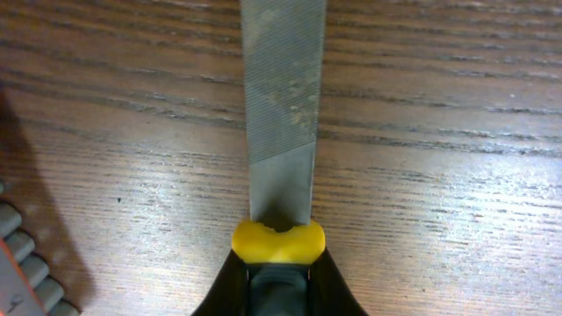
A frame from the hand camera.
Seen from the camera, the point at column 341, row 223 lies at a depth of 3.6 in.
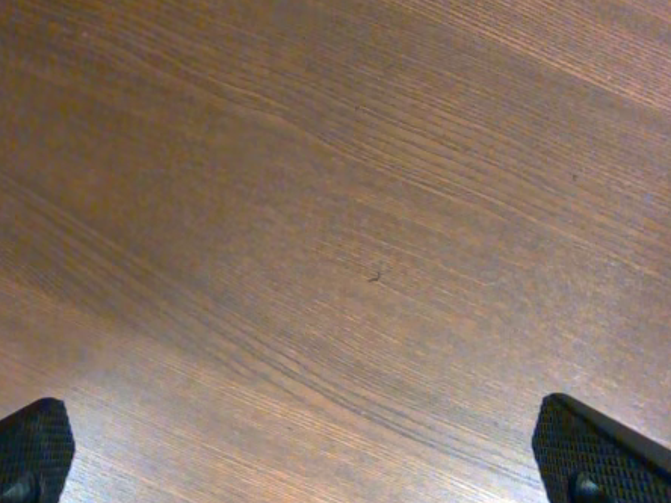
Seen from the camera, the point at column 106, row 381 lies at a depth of 13.5 in.
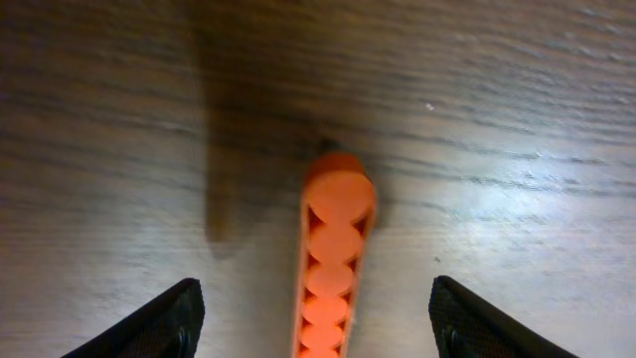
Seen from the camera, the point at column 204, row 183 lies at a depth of 3.5 in.
